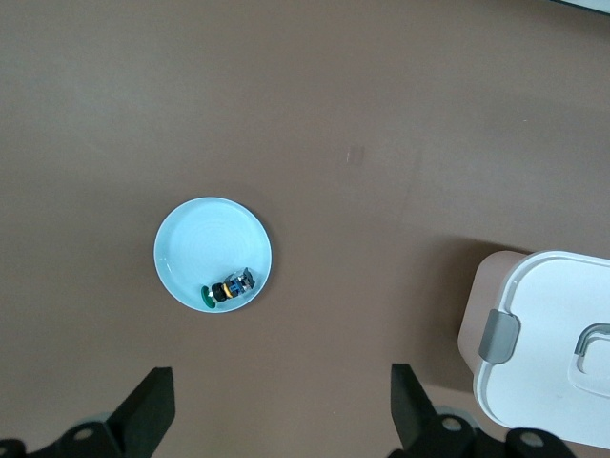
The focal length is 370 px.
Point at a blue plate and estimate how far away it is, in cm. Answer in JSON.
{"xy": [211, 238], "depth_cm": 59.4}
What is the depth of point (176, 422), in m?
0.639
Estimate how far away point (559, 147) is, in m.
0.568
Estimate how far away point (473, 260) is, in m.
0.594
